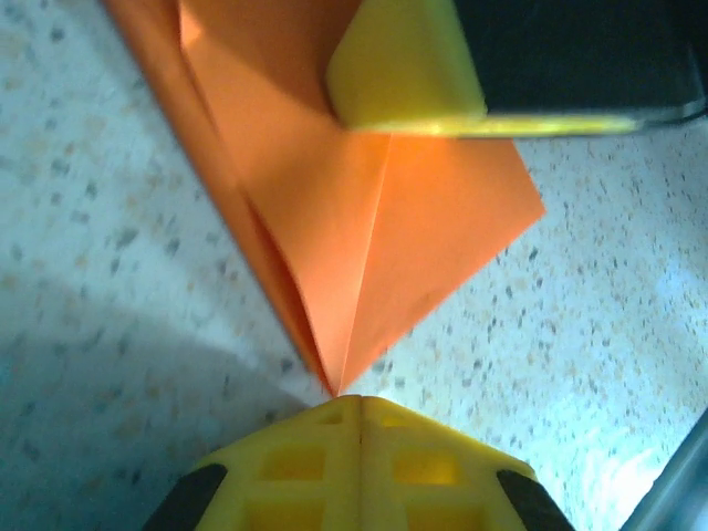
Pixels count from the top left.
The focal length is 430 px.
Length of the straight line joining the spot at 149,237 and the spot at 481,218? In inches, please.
approximately 3.5 in
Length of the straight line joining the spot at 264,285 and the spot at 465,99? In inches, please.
approximately 2.1 in
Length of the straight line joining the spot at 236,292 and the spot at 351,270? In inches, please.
approximately 1.0 in
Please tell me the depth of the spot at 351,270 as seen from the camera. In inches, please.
approximately 3.9 in
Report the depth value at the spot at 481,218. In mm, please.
approximately 126 mm
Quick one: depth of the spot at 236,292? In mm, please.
approximately 87 mm
